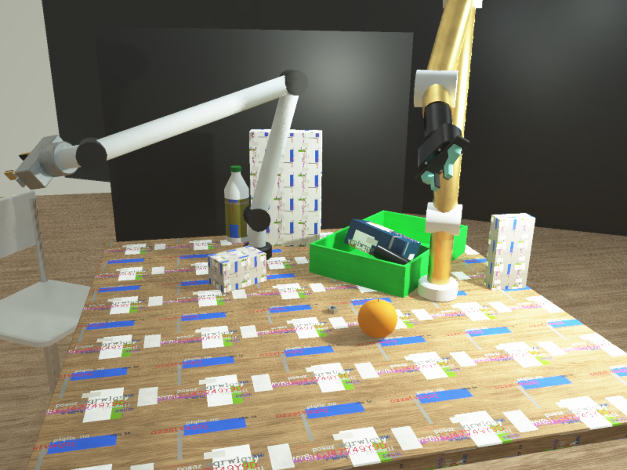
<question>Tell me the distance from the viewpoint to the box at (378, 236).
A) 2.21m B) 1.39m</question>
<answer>B) 1.39m</answer>
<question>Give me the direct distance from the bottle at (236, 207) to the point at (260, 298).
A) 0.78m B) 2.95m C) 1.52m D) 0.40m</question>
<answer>D) 0.40m</answer>
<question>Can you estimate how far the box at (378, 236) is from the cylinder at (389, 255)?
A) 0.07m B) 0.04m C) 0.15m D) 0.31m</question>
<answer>A) 0.07m</answer>
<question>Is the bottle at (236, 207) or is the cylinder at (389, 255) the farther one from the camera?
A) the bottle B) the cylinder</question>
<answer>A) the bottle</answer>
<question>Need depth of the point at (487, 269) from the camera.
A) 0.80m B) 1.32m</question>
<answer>B) 1.32m</answer>
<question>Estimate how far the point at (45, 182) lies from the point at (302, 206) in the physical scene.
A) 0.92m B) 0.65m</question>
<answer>B) 0.65m</answer>
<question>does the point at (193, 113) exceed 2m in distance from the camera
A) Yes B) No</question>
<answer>B) No</answer>
